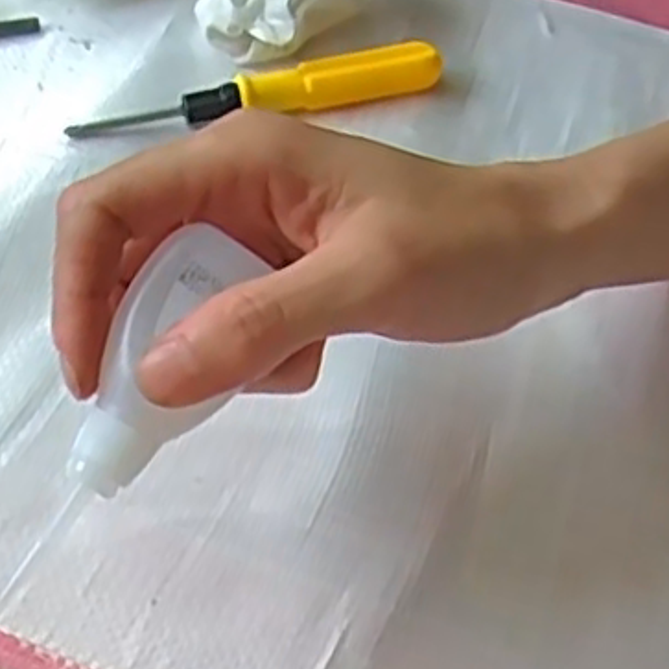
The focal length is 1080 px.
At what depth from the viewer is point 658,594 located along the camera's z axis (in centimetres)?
33.2

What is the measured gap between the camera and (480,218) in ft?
0.86

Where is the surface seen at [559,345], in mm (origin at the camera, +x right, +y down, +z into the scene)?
(74, 3, 368)

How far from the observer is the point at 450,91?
0.43m

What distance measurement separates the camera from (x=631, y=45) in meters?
0.46

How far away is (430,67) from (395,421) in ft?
0.50

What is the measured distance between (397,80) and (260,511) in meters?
0.18

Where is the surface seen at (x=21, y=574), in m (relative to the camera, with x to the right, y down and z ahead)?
(-0.089, 0.067, 0.310)

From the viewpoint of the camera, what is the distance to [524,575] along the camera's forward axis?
1.080 ft

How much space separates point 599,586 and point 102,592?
5.65 inches

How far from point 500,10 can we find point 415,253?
0.26 meters

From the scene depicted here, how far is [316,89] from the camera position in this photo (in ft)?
1.33

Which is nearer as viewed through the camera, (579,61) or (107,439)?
(107,439)

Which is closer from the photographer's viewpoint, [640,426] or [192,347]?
[192,347]

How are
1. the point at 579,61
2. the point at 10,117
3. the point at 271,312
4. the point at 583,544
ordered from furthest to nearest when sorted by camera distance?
the point at 579,61 → the point at 10,117 → the point at 583,544 → the point at 271,312

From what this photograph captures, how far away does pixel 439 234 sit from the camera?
0.25 m

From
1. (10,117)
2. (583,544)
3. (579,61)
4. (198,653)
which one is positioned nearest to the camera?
(198,653)

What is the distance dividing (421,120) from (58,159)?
0.14 m

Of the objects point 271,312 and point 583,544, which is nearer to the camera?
point 271,312

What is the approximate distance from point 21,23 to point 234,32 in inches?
3.66

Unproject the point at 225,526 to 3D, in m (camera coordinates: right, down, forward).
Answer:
(-0.032, 0.055, 0.324)

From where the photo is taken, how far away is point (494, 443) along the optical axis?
350 mm

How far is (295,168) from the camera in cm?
25.4
